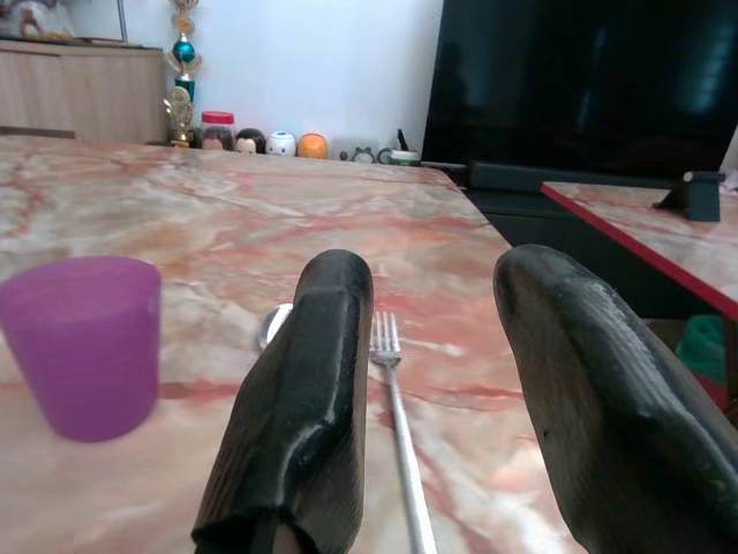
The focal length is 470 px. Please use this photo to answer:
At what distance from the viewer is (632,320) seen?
6.6cm

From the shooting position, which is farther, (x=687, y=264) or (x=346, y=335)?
(x=687, y=264)

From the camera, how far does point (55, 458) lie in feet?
0.73

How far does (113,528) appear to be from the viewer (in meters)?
0.19

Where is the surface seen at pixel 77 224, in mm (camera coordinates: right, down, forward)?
(-312, -48, 496)

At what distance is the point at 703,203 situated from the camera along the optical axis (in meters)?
0.76

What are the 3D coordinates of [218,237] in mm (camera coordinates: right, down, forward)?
(-161, -35, 500)

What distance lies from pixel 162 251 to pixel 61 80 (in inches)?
27.22

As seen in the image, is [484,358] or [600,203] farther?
[600,203]

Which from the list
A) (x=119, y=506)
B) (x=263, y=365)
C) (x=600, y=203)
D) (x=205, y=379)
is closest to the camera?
(x=263, y=365)

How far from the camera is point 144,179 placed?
68.0cm

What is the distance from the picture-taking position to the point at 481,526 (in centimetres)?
20.9

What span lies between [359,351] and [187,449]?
20.8cm

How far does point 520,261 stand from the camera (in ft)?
0.30

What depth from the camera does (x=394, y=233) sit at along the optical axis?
0.56 metres

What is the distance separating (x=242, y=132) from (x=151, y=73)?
28.8cm

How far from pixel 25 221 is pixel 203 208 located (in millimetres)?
185

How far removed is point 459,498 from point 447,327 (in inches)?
6.34

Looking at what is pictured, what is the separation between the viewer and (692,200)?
75.4 centimetres

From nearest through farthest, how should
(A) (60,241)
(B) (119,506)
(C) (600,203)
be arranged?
(B) (119,506) → (A) (60,241) → (C) (600,203)

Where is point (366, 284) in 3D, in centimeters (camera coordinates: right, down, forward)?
(0.0, 0.3, 9.0)

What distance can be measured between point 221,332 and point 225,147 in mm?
1165

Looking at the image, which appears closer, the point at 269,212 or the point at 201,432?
the point at 201,432
